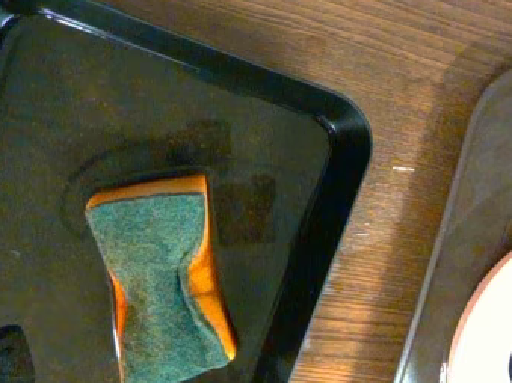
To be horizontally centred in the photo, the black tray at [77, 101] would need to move right.
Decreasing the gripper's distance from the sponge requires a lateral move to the left.
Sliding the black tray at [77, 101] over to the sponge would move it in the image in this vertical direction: down.
